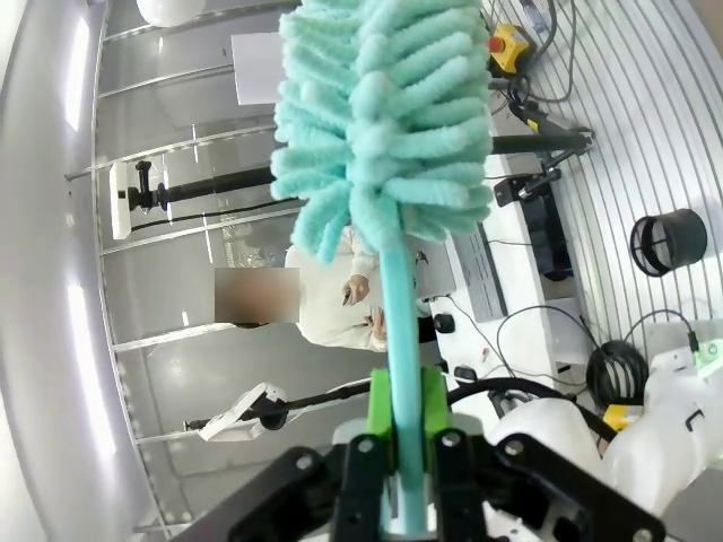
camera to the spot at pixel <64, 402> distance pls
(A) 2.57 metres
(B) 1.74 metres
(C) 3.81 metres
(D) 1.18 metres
(B) 1.74 metres
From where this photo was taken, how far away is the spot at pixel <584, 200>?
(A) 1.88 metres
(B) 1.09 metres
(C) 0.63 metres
(C) 0.63 metres
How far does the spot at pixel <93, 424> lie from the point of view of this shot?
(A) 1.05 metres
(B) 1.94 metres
(B) 1.94 metres
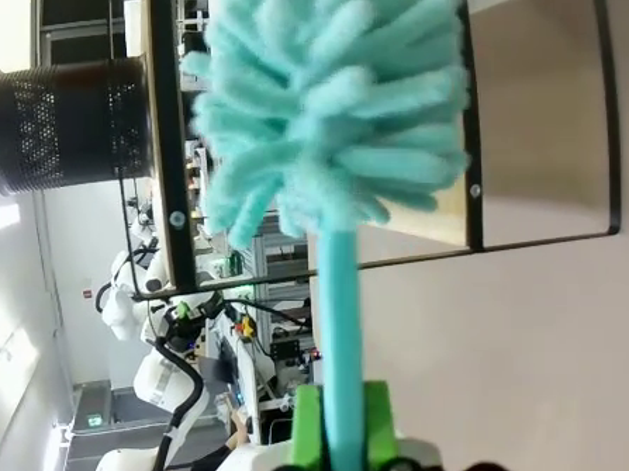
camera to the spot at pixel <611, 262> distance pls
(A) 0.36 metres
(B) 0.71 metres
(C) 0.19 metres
(A) 0.36 metres
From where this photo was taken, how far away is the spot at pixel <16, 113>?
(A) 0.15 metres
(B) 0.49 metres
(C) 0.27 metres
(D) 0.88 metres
(C) 0.27 metres
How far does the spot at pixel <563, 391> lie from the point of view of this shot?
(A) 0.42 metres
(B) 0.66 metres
(A) 0.42 metres
